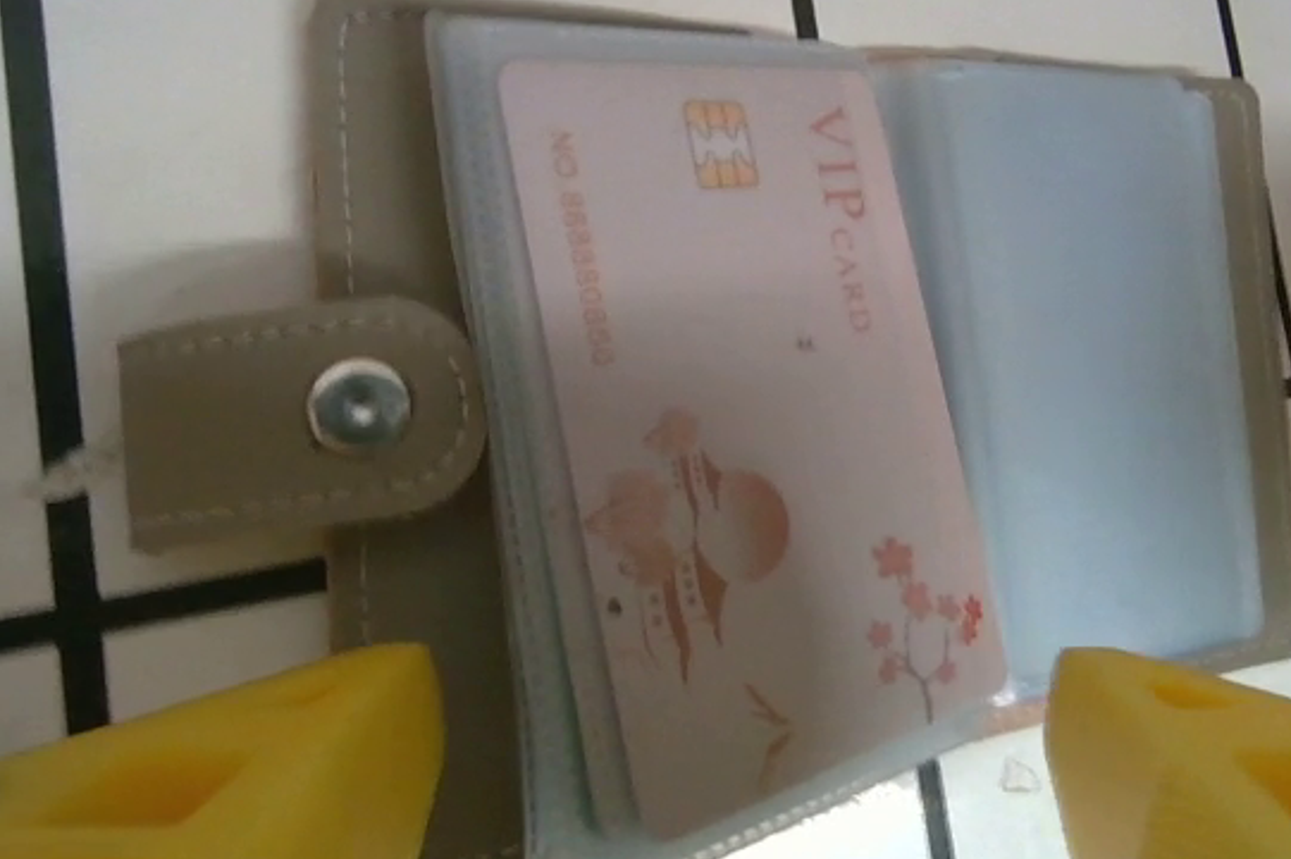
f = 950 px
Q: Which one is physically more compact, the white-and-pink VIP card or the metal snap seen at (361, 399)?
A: metal snap
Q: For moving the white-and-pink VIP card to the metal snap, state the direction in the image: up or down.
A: up
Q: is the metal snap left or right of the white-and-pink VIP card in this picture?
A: left
